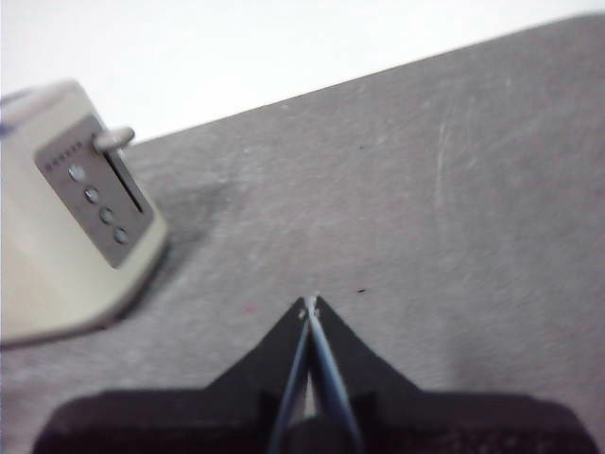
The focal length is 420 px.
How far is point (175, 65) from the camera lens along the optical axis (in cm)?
75.4

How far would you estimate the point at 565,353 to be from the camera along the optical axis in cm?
22.3

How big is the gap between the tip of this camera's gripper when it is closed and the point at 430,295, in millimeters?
180

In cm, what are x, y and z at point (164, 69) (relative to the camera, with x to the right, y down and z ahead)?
(-25.9, -27.7, 76.0)

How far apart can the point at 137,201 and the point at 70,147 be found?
7.8 cm

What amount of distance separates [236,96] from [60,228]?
51.9 cm

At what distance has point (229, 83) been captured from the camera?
2.509 feet

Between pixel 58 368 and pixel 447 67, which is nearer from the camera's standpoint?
pixel 58 368

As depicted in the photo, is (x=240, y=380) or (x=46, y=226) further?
(x=46, y=226)

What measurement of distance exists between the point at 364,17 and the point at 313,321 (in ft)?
2.25

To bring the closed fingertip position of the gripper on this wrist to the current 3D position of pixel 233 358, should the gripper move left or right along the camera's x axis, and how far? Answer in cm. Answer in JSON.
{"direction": "left", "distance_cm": 5.4}

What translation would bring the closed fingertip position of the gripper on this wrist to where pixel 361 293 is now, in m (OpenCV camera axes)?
(0.036, 0.019, 0.183)

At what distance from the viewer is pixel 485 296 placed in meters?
0.27

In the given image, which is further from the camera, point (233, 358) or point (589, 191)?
point (589, 191)

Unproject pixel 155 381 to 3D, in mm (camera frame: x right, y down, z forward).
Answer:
(-109, 110, 302)

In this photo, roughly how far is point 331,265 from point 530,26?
1.868 ft

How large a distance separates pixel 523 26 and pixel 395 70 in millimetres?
207

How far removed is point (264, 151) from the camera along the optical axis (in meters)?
0.59

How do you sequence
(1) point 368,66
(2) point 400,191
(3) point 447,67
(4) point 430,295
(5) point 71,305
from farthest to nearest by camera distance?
(1) point 368,66 > (3) point 447,67 > (2) point 400,191 > (5) point 71,305 > (4) point 430,295

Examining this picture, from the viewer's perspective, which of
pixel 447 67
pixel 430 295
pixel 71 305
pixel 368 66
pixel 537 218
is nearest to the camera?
pixel 430 295

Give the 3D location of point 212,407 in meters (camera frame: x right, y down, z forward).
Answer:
(-0.013, 0.023, 0.055)

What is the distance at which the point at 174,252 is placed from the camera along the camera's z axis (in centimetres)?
44.1

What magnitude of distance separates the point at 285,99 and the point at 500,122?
1.394 feet

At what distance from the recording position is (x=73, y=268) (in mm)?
329

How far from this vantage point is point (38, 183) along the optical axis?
304 millimetres

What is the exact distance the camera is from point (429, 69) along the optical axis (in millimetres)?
648

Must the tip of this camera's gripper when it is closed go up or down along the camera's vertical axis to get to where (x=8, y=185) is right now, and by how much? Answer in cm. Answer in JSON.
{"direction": "up", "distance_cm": 5.7}
